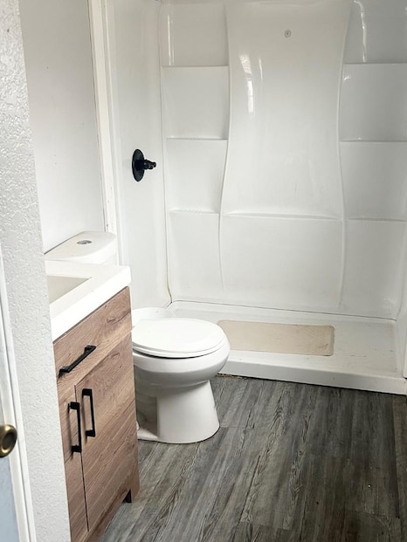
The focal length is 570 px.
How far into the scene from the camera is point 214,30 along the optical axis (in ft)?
10.2

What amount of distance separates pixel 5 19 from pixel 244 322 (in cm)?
261

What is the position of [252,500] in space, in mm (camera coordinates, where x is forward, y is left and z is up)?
(2033, -175, -807)

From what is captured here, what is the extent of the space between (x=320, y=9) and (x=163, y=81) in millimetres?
934

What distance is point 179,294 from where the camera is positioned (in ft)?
11.8

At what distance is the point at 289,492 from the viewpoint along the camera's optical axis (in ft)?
6.78

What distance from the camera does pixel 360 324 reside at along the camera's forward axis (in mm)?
3264

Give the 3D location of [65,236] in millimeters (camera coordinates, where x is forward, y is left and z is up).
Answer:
(2355, 561, 139)

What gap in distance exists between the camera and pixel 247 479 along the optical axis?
214 cm

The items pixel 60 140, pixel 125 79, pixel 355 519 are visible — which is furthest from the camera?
pixel 125 79

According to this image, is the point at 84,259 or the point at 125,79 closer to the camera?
the point at 84,259

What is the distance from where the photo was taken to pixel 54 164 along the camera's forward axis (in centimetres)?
226

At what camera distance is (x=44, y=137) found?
2.18 m

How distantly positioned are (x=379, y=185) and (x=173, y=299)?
1412 millimetres

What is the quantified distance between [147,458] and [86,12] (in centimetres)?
182

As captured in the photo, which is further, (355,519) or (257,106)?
(257,106)

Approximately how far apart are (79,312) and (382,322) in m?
2.20

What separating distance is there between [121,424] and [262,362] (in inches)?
42.6

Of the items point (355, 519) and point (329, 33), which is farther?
point (329, 33)

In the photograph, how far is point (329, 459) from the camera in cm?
223

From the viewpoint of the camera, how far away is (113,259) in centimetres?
246

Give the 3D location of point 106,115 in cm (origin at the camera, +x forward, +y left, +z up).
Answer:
(257, 43, 70)

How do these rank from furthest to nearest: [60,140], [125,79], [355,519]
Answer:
[125,79] > [60,140] > [355,519]
